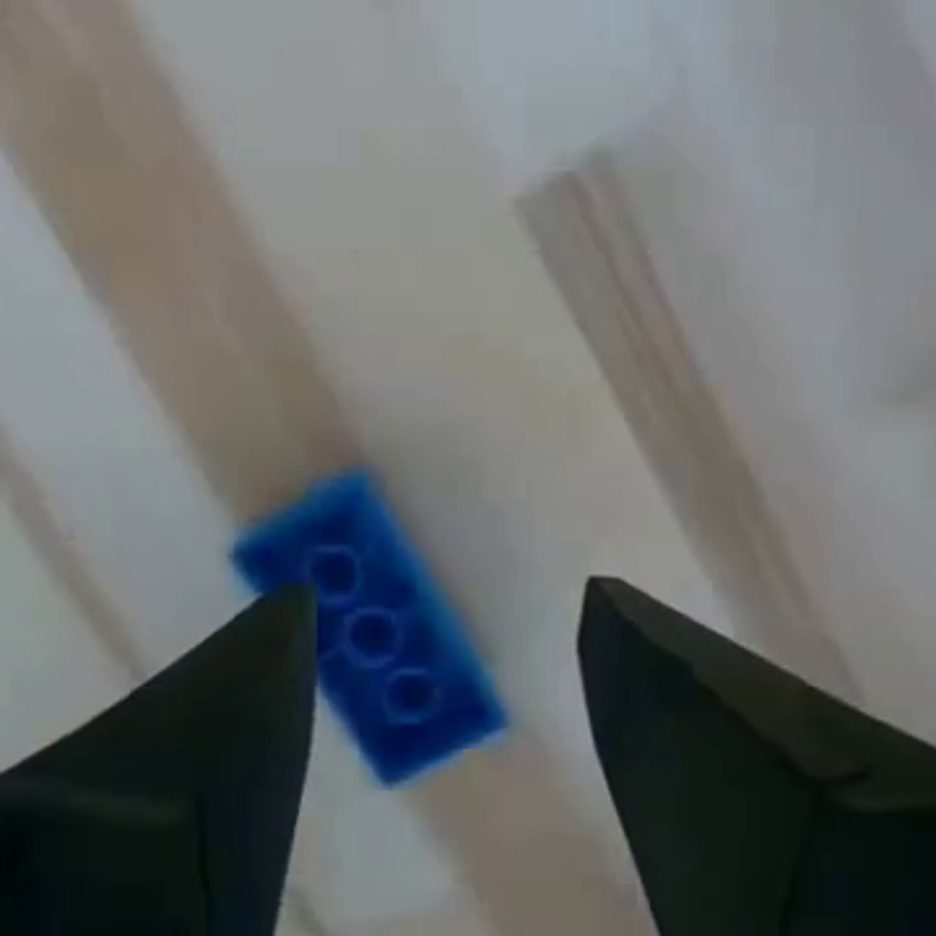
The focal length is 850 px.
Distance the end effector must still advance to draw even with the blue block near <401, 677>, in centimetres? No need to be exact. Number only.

6

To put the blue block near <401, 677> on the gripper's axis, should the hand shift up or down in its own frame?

down

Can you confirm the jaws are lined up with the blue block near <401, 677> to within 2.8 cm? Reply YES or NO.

NO.

